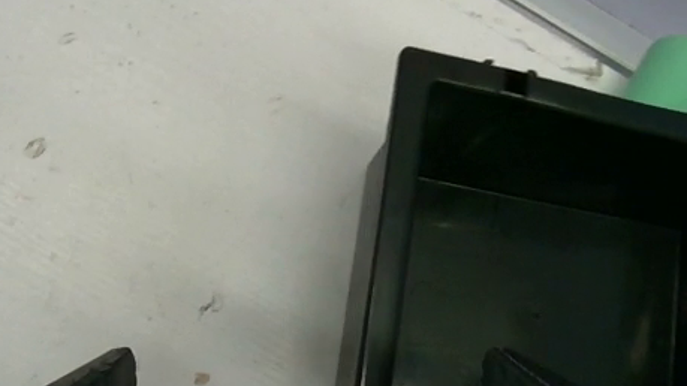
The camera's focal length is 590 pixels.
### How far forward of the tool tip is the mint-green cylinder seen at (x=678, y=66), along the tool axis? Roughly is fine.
Approximately 15 cm.

